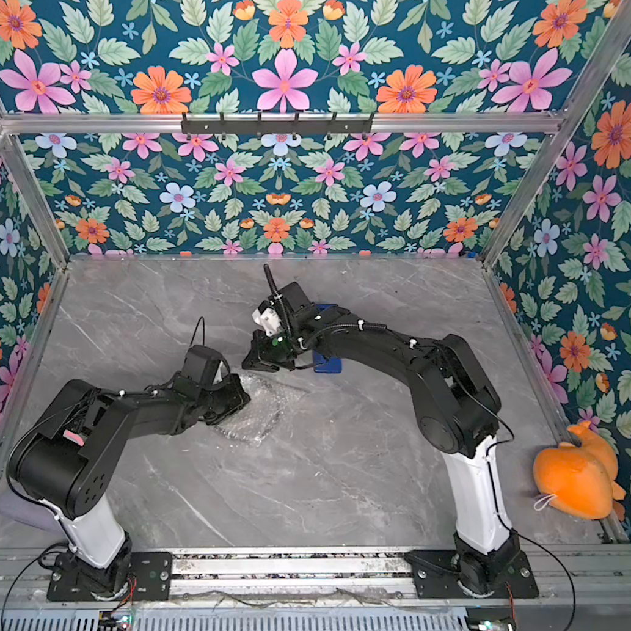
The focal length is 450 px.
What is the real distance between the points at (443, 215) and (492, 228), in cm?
15.2
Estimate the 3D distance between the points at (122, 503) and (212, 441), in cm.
19.8
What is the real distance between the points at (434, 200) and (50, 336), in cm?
100.1
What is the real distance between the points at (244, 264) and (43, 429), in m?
0.790
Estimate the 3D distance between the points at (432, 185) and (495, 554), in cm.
79.5
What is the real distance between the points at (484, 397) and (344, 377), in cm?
44.0
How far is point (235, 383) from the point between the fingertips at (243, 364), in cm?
9.2
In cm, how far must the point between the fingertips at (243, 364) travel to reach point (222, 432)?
14.2
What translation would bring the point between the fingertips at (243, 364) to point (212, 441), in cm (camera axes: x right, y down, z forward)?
-6.0, 14.8, -4.5
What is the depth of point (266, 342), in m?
0.871
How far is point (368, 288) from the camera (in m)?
1.164
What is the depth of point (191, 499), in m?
0.834
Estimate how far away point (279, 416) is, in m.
0.917
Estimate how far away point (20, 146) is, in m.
1.005
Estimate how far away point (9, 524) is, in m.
0.799
